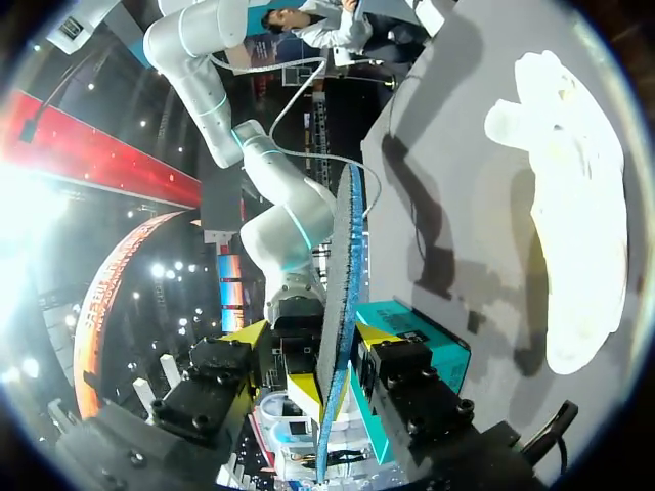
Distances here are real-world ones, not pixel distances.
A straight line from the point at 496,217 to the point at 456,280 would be 0.149 m long.
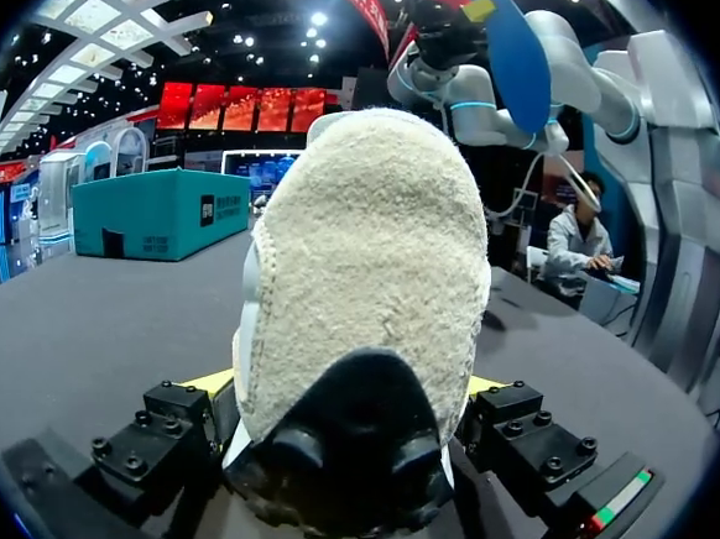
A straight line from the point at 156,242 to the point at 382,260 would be 0.409 m long.
